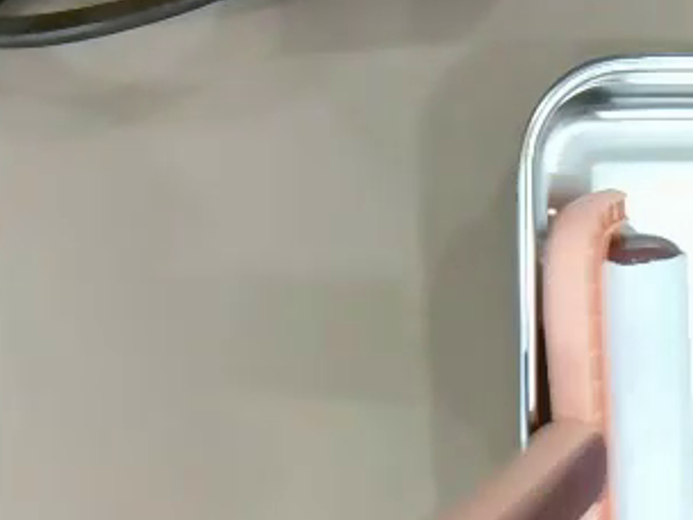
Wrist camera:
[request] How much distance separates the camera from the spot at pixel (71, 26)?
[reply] 23.3 cm
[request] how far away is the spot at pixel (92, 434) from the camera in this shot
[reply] 28.9 cm
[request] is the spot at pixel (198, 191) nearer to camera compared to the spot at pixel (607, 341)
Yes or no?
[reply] no
